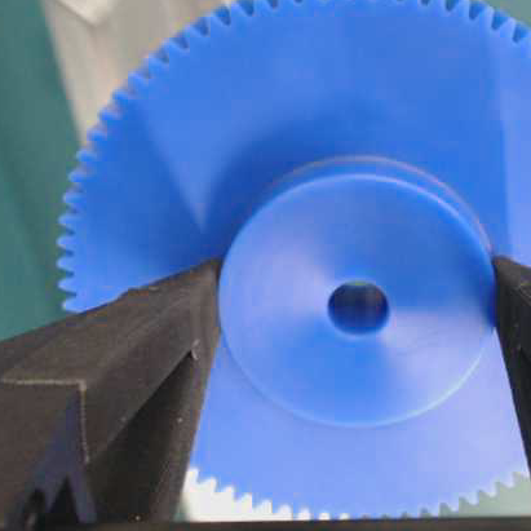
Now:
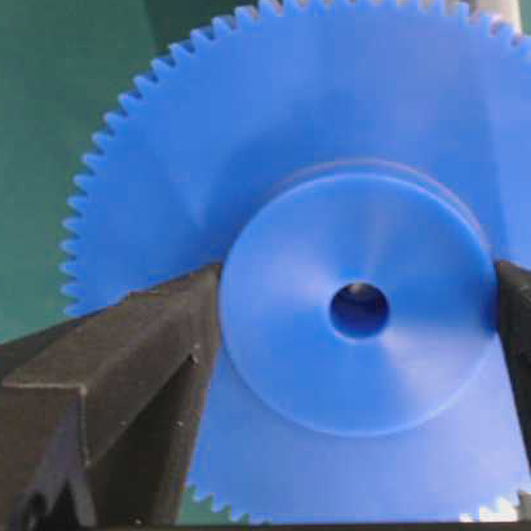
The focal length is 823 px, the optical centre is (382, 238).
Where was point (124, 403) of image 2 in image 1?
on the gripper
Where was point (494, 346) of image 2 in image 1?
moved
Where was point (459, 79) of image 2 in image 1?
out of view
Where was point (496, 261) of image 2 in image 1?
moved
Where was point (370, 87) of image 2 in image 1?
out of view
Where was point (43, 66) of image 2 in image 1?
out of view
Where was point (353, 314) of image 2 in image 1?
moved
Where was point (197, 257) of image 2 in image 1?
moved
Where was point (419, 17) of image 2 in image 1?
moved
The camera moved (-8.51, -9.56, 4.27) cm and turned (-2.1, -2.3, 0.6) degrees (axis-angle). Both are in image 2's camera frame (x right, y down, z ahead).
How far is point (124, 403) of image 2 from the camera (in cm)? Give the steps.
Match in image 1: it moves with the camera, so can't triangulate
Depth ≈ 11.1 cm
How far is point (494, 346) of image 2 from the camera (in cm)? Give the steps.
Match in image 1: it moved, so can't triangulate
Depth ≈ 15.3 cm
